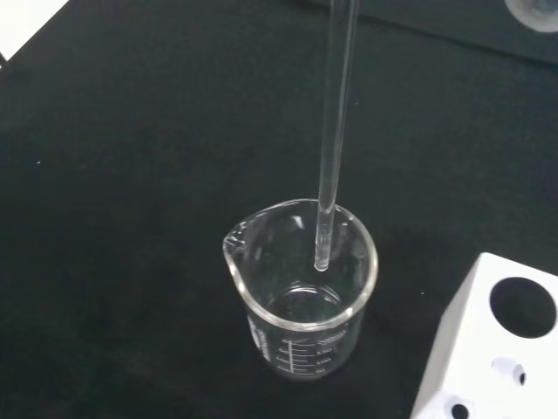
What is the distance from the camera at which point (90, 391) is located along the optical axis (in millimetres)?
317

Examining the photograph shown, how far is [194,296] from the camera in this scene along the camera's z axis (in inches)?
13.64

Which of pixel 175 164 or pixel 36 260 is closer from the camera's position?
pixel 36 260

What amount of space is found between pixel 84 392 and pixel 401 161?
0.870 ft

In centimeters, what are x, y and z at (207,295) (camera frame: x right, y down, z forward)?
(-4.8, 5.6, 34.7)

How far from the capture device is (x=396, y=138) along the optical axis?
1.352ft

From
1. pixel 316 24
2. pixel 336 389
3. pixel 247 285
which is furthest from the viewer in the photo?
pixel 316 24

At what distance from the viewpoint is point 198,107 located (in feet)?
1.429

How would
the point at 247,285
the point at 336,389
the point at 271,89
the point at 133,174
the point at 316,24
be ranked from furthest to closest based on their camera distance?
the point at 316,24, the point at 271,89, the point at 133,174, the point at 336,389, the point at 247,285

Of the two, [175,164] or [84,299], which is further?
[175,164]

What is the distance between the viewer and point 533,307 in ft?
0.816

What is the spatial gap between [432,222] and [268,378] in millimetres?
154

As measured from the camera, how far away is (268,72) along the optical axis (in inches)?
17.89

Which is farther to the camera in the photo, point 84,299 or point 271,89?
point 271,89

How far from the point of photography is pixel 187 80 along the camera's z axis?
17.81 inches

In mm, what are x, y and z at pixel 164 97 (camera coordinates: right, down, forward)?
(-97, -94, 443)

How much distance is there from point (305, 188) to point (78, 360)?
0.617 ft

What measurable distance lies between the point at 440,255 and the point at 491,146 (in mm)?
106

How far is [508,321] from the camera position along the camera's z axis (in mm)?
247

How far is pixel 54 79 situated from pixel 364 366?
13.60 inches

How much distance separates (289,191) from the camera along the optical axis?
38.8 centimetres

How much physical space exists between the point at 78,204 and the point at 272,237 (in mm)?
180

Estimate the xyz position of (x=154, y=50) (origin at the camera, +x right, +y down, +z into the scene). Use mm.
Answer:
(-112, -142, 473)
